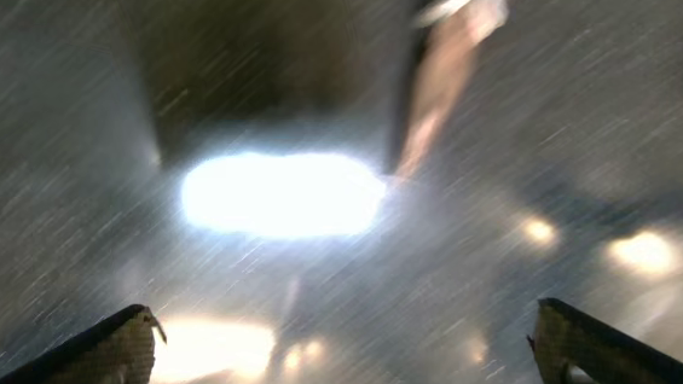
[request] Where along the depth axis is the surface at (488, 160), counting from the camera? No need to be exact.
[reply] 227 millimeters
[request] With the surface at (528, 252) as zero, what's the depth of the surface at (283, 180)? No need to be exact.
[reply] -64 millimeters
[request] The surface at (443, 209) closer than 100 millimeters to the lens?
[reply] No
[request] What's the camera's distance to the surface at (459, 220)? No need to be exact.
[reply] 235 millimeters
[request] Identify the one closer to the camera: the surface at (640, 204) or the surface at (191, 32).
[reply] The surface at (191, 32)
